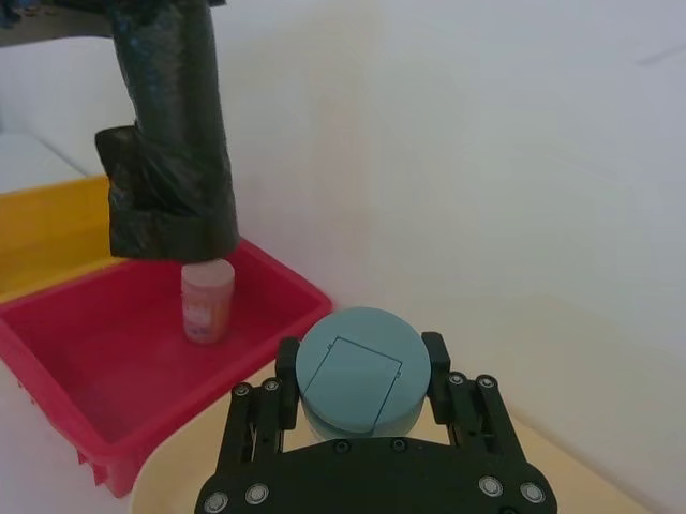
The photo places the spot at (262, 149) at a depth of 43.4cm.
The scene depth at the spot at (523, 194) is 30.1cm.
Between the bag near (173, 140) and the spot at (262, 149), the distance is 22.6cm.
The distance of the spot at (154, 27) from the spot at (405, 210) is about 23.2cm.
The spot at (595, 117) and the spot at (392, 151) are 14.9cm apart.
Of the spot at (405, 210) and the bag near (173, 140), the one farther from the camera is the spot at (405, 210).
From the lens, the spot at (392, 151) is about 35.2cm away.
